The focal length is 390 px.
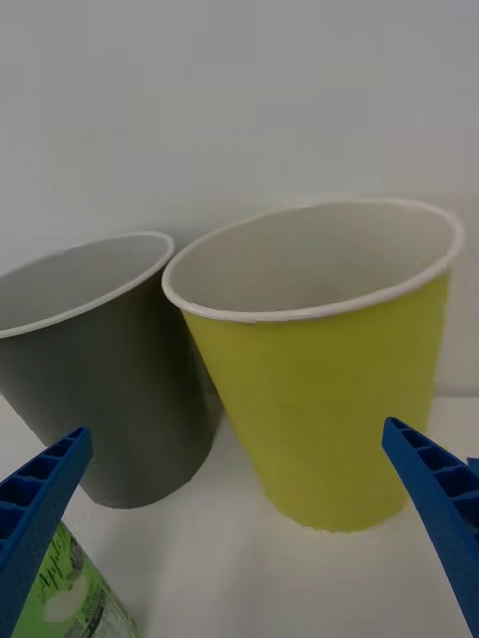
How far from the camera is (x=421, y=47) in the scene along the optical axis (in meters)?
0.28

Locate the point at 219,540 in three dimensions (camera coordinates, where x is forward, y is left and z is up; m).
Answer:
(0.344, 0.017, -0.196)

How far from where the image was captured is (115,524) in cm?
38.2

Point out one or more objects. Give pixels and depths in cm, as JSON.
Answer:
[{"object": "gray bin", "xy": [110, 398], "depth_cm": 31.9}, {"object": "light green bin", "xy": [329, 398], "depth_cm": 23.8}]

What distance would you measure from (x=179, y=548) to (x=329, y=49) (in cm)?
43.4

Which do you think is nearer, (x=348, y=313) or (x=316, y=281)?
(x=348, y=313)

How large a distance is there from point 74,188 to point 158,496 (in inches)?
13.43

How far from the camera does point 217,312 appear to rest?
22.1cm

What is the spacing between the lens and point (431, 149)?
1.032ft

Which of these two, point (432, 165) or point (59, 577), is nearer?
point (59, 577)

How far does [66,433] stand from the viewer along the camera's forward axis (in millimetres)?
325

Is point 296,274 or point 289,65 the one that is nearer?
point 289,65

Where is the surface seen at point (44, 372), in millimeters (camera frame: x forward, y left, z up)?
(288, 143, -39)

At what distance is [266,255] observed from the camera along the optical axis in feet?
1.24

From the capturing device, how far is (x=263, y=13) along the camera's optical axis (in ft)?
0.98

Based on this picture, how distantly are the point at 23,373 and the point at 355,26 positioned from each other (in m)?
0.36

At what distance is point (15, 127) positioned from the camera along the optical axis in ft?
1.35

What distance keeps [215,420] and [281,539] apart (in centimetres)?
17.5
